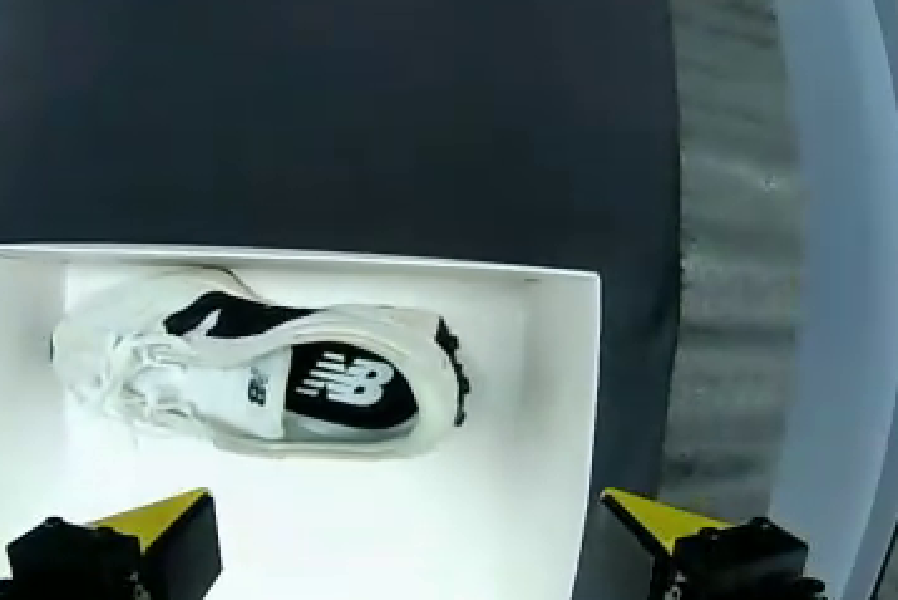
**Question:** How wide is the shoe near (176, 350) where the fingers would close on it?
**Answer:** Around 8.7 centimeters

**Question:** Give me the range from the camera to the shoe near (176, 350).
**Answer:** Around 28.8 centimeters

